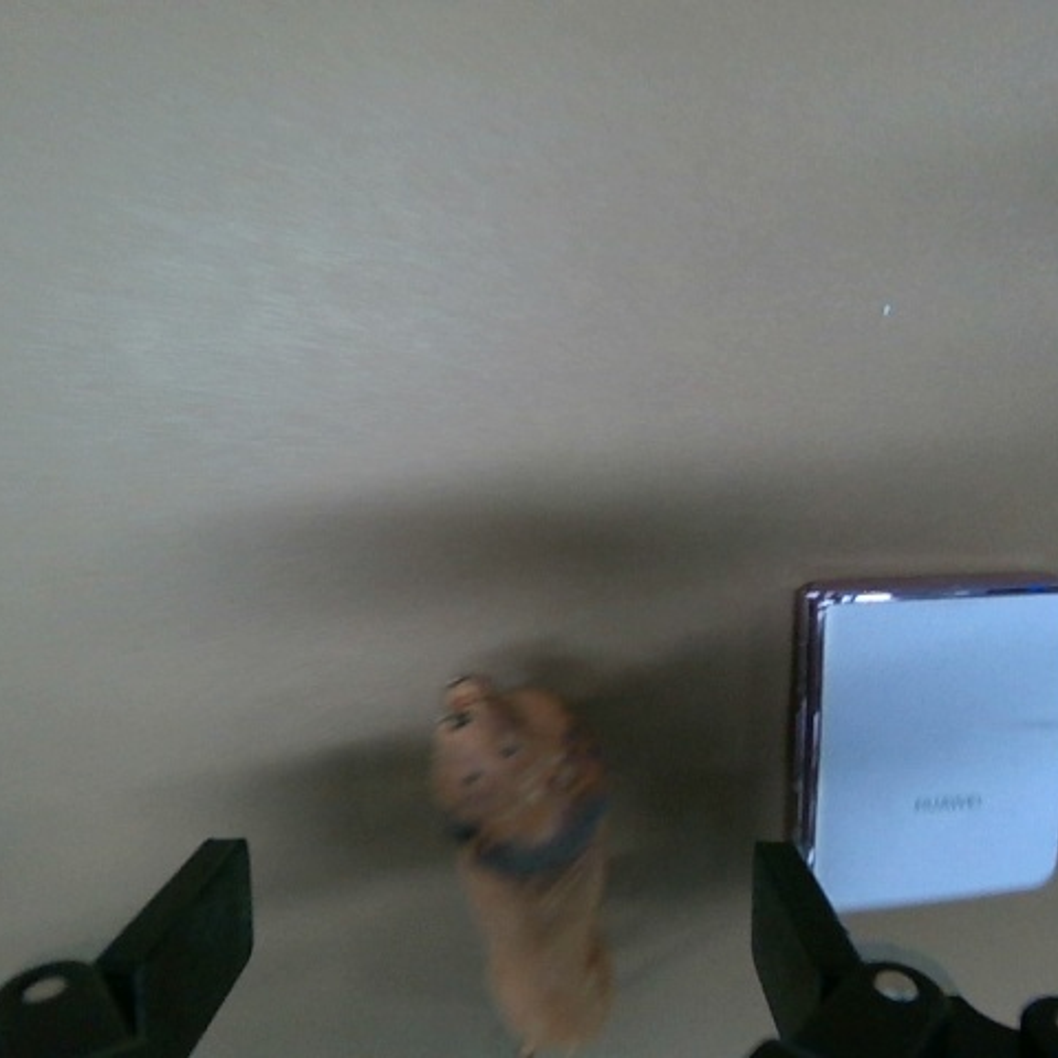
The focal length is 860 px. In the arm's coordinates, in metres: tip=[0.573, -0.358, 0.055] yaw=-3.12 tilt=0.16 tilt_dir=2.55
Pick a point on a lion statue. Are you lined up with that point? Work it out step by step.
Lion statue: pixel (525, 871)
Spot straight below the gripper: (499, 822)
Offset right in the picture ≈ 0.005 m
Offset up in the picture ≈ -0.012 m
Picture right, in the arm's axes = (cos(yaw), sin(yaw)) = (cos(-3.12), sin(-3.12)) = (-1.000, -0.022)
Picture up, in the arm's axes = (-sin(yaw), cos(yaw)) = (0.022, -1.000)
Move = offset right * picture right + offset up * picture up = 0.005 * (-1.000, -0.022) + (-0.012) * (0.022, -1.000) = (-0.005, 0.012) m
New position = tip + move = (0.573, -0.358) + (-0.005, 0.012) = (0.568, -0.346) m
Distance to move = sqrt((-0.005)^2 + 0.012^2) = 0.013 m
Lined up (within 0.02 m)? 0.013 < 0.02, so yes
